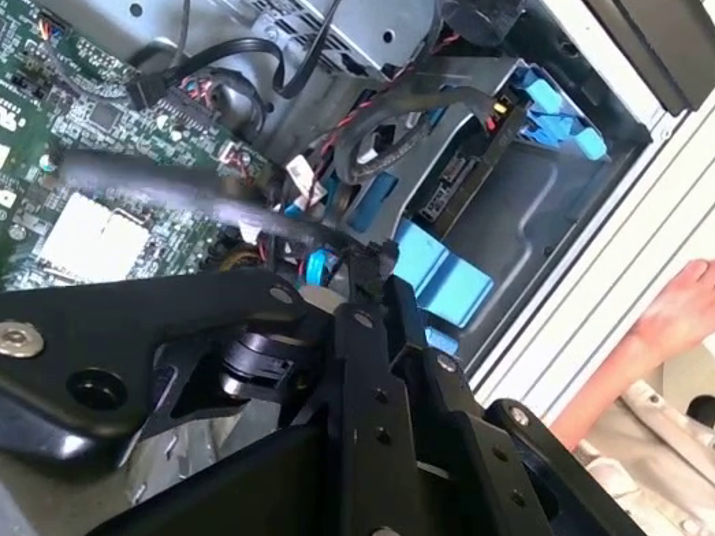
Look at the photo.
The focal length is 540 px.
If the connector at pixel (148, 89) were slid straight up to the top edge of the photo, would it still be in the left half?
yes

Tapping the connector at pixel (148, 89) on its right edge sends it which way, toward the centre or away from the centre of the image?
away from the centre

